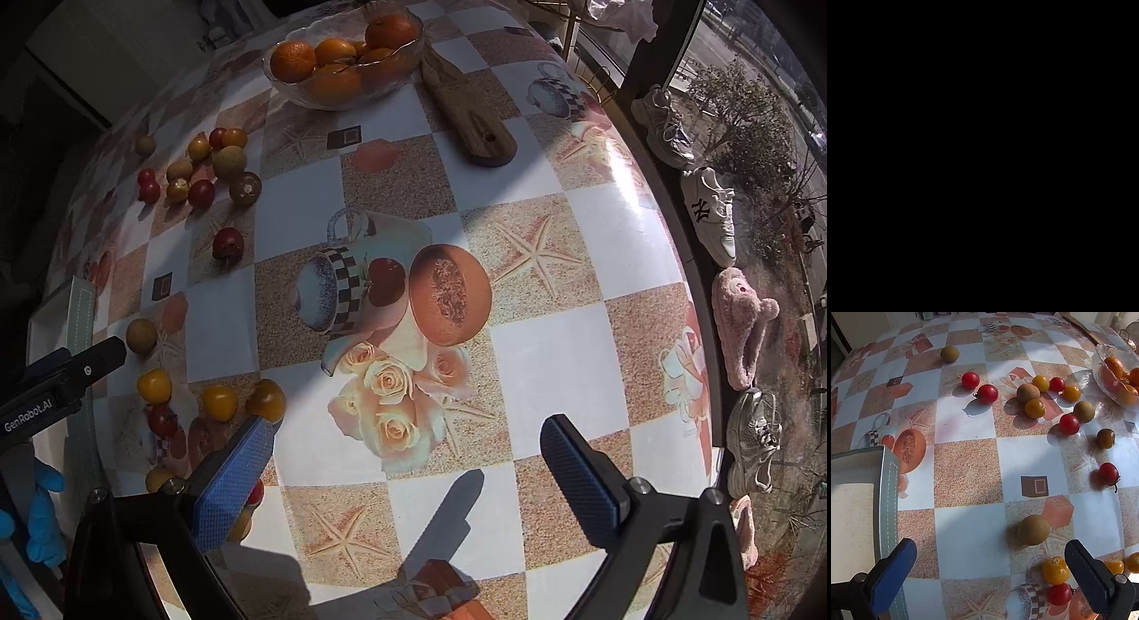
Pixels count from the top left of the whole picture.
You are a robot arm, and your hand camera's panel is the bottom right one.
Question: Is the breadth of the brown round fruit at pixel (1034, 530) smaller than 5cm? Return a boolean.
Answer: True

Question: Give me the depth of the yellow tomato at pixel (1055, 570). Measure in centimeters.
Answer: It's roughly 12.7cm from the lens.

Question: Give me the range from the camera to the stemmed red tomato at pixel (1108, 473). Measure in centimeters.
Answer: Roughly 14.7cm from the viewpoint.

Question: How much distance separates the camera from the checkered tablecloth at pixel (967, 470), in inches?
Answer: 6.6in.

